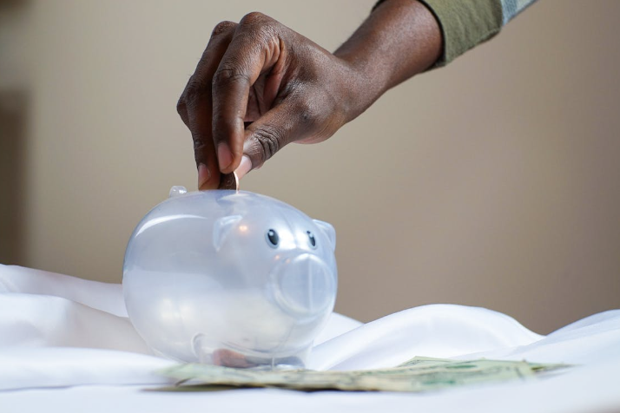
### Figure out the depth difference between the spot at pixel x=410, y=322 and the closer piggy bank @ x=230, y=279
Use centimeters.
10.1 cm.

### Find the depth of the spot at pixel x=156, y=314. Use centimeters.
52.9 cm.

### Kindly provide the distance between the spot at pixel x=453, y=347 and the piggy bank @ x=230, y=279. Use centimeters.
17.6 cm.

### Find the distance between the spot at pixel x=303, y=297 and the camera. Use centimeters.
51.9 cm.

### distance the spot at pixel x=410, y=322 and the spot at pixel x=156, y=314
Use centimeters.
17.1 cm.

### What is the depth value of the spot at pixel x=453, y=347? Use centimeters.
61.5 cm.

